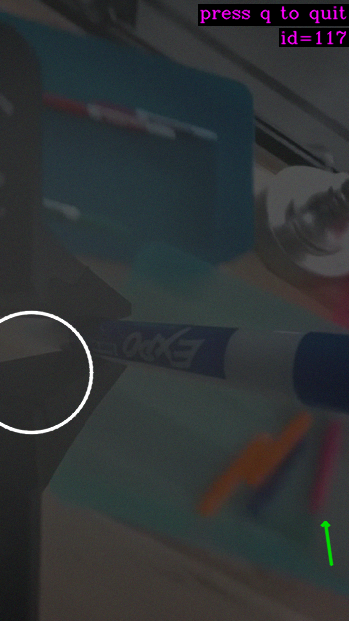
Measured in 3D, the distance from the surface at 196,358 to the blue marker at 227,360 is 0.007 m.
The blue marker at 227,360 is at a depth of 0.057 m.
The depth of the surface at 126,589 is 0.270 m.
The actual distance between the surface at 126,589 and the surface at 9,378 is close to 0.279 m.
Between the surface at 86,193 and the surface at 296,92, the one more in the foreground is the surface at 86,193.
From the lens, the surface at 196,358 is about 0.061 m away.
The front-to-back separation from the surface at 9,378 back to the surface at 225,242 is 0.274 m.
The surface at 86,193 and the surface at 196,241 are 0.117 m apart.
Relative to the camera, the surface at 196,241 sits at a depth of 0.352 m.
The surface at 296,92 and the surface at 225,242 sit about 1.705 m from each other.
